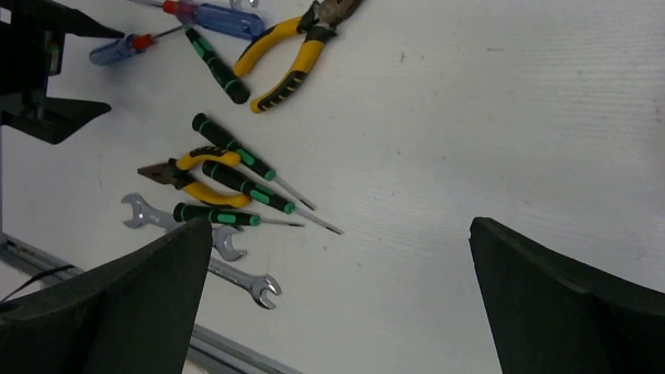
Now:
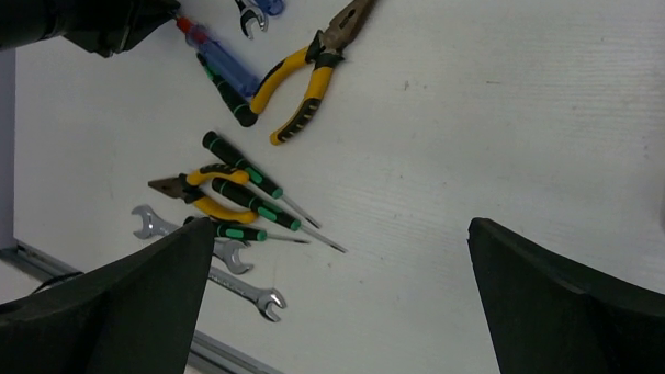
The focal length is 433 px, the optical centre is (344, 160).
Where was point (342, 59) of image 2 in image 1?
[335, 35]
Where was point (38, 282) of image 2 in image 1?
[28, 276]
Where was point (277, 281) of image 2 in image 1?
[271, 267]
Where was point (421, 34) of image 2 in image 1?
[418, 2]
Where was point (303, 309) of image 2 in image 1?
[298, 295]
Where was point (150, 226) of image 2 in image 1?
[141, 215]
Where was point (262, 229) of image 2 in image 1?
[255, 213]
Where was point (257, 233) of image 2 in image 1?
[250, 217]
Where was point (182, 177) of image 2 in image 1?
[172, 162]
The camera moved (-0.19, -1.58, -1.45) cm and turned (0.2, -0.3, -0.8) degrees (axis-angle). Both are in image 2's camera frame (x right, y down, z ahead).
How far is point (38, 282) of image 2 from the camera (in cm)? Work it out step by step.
Same point in image 1: (28, 276)
Lens distortion: small
With the camera's turn undone = (28, 276) rotated by (-0.2, 0.3, 0.8) degrees = (30, 273)
Parallax in y = 273 - 282 = -9 px, too small to triangulate
Depth by eye ≈ 60.6 cm
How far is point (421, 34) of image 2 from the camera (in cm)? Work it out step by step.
Same point in image 1: (418, 2)
Lens distortion: small
With the camera's turn undone = (418, 2) rotated by (-0.2, 0.3, 0.8) degrees = (422, 5)
Parallax in y = 5 - 34 = -29 px
Pixels from centre = 5 - 160 = -155 px
Depth = (focal length * move down - pixels from centre * move ahead) / parallax = (433 * (-1.58) - (-155) * (-1.45)) / (-29) = (-684.14 - 224.75) / (-29) = -908.89 / (-29) = 31.3 cm
